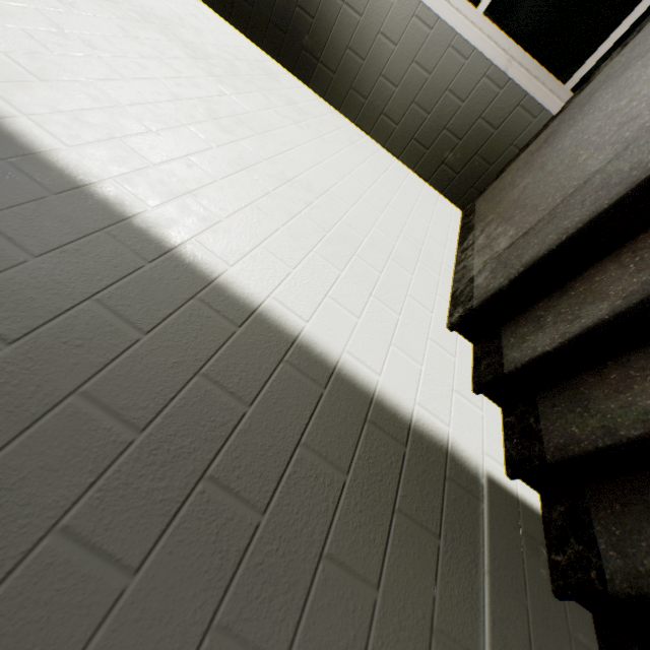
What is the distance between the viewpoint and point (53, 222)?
91 centimetres

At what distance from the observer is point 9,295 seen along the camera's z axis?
75cm

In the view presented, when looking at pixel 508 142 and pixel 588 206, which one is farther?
pixel 508 142

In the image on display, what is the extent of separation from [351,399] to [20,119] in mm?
1426

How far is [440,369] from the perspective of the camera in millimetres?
1418

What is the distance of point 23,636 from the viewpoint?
19.5 inches

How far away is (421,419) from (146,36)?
2.54 meters

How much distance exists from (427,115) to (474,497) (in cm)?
280

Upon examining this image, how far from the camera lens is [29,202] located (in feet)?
2.99

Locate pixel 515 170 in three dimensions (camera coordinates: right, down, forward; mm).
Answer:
(1371, -1115, 2340)

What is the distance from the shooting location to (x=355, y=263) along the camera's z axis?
5.17 feet

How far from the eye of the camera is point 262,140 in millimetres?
1837

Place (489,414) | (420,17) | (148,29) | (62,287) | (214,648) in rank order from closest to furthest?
(214,648) < (62,287) < (489,414) < (148,29) < (420,17)

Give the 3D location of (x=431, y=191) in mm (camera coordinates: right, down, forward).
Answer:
(942, -1185, 2885)

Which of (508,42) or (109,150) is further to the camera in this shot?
(508,42)

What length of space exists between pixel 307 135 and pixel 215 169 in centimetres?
103

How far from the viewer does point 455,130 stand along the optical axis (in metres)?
2.65

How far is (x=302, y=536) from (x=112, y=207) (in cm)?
111

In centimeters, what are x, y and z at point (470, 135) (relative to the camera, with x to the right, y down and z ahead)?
(118, -154, 263)

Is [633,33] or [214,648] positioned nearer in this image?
[214,648]

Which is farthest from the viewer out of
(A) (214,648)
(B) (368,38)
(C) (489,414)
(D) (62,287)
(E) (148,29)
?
(B) (368,38)

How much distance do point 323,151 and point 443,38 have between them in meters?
1.28

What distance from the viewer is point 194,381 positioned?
0.85m
